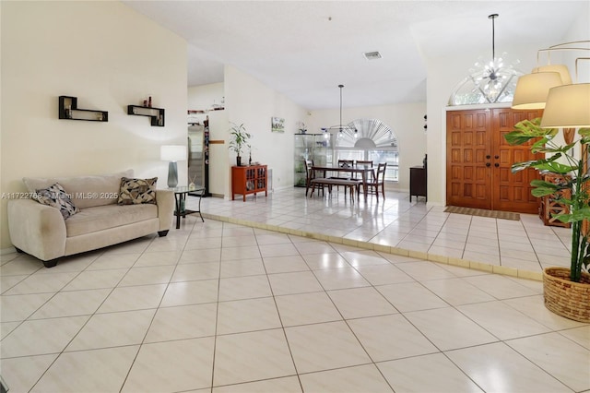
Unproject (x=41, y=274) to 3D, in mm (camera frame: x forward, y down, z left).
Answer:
(3055, 742, 2420)

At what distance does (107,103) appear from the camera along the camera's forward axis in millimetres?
4527

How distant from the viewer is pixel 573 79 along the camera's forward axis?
4715mm

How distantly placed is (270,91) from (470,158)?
16.5 feet

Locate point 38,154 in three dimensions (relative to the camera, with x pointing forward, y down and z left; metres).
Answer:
(3.81, -0.50, 3.05)

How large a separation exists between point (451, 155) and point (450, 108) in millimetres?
902

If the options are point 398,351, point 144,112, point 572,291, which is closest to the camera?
point 398,351

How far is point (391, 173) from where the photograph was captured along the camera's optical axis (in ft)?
30.5

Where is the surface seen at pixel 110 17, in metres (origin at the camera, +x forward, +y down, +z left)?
(4.46, -2.50, 2.57)

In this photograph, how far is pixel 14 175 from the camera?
11.9 feet

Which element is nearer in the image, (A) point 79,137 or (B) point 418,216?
(A) point 79,137

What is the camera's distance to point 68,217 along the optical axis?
11.3 ft

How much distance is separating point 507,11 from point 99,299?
5881 mm

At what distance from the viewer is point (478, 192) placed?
6121 millimetres

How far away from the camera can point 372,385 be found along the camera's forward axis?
5.26 feet

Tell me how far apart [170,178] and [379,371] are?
432 centimetres

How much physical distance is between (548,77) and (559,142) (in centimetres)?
377

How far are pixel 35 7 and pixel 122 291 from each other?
3487 millimetres

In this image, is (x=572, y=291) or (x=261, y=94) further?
(x=261, y=94)

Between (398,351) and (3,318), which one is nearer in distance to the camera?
(398,351)

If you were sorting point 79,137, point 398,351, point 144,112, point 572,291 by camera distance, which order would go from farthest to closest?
point 144,112, point 79,137, point 572,291, point 398,351

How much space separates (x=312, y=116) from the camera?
1039cm

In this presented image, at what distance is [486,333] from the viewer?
6.75 ft
